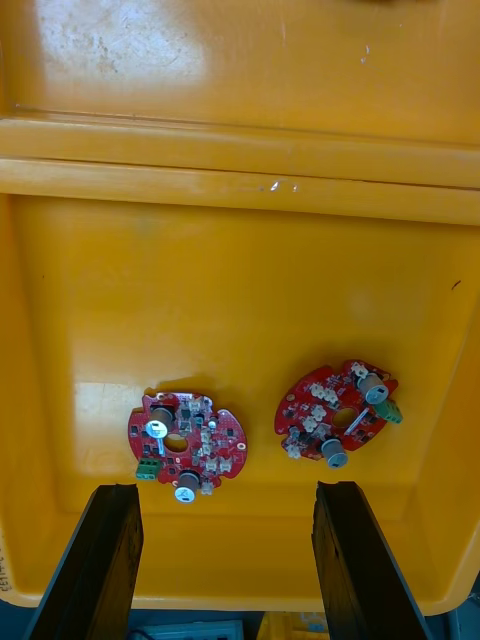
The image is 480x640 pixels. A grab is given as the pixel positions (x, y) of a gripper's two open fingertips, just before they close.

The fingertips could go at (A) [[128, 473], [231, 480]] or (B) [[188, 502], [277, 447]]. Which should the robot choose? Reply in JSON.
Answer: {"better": "A", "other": "slips"}

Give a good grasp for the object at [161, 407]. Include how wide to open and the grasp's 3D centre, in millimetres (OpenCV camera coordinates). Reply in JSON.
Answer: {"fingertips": [[134, 415], [254, 429]], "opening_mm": 89, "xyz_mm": [-26, 83, 290]}

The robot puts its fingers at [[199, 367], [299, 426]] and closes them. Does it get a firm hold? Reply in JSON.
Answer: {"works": false, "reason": "finger_hits_object"}

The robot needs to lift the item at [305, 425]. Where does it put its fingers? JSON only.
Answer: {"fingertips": [[271, 388], [357, 449]]}

